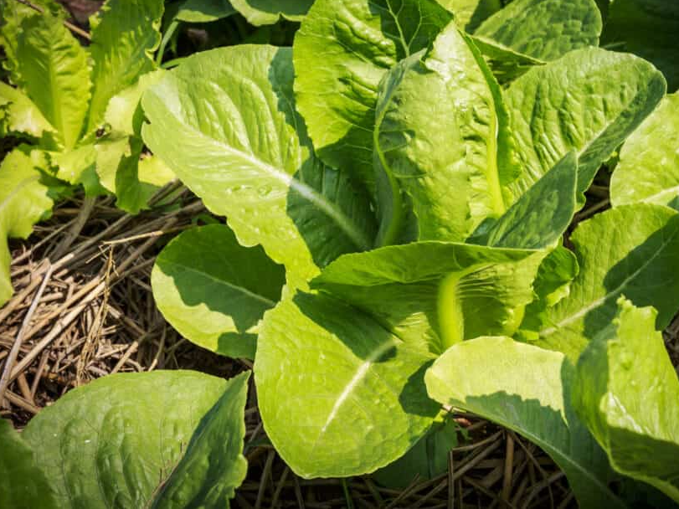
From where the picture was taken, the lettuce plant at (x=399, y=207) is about 0.595 m away.
